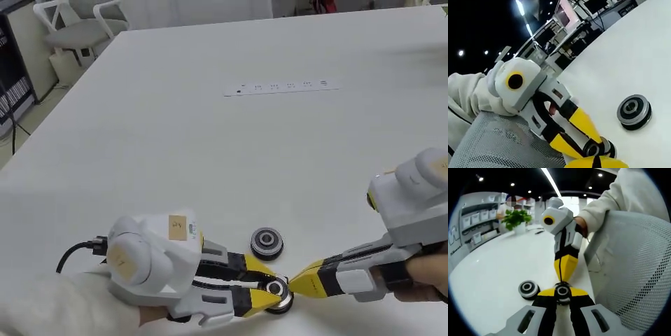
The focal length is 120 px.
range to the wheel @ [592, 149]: 0.13 m
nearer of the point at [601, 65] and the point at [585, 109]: the point at [585, 109]
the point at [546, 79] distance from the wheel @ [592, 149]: 0.13 m
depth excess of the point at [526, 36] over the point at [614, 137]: 4.94 m
